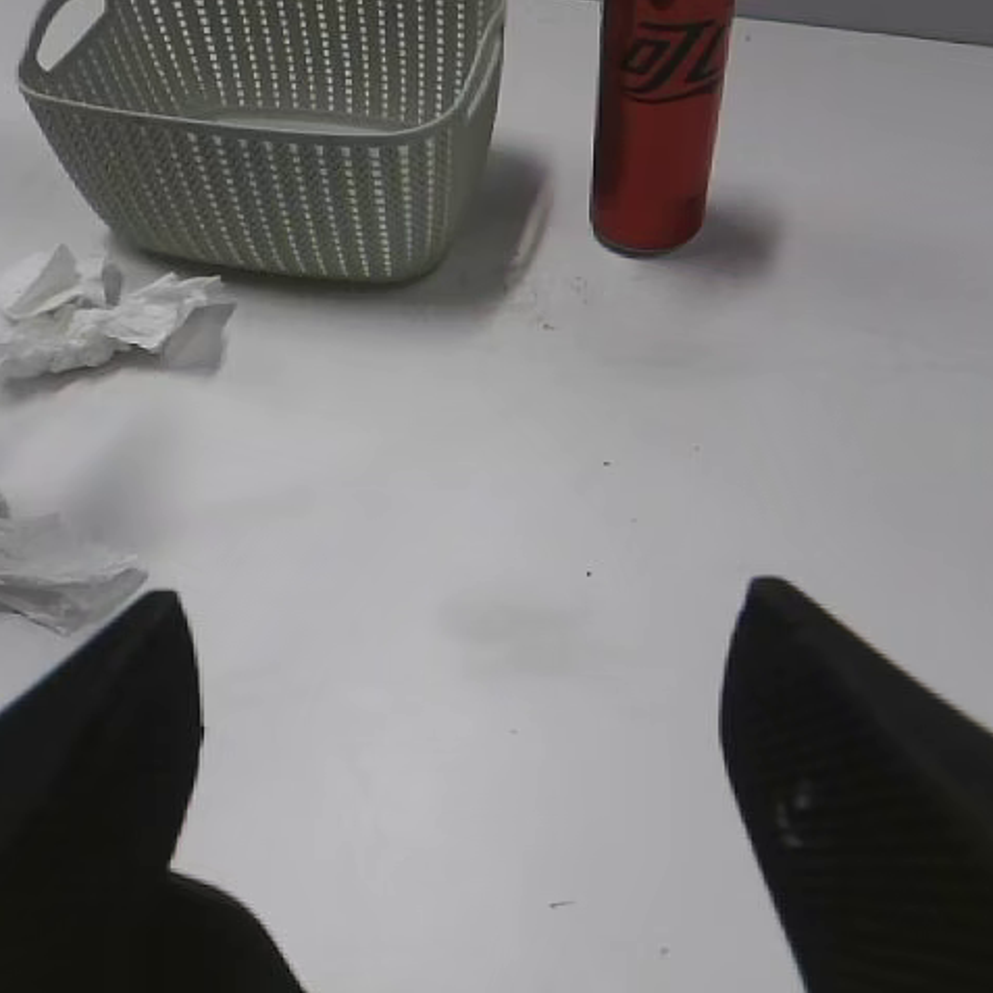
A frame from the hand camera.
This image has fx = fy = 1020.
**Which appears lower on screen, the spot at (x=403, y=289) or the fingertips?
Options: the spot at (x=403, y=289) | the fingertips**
the fingertips

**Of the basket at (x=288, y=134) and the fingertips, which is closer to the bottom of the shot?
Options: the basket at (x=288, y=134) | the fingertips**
the fingertips

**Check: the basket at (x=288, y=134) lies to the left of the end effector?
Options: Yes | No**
Yes

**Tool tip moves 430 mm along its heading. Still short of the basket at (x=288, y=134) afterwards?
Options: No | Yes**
No

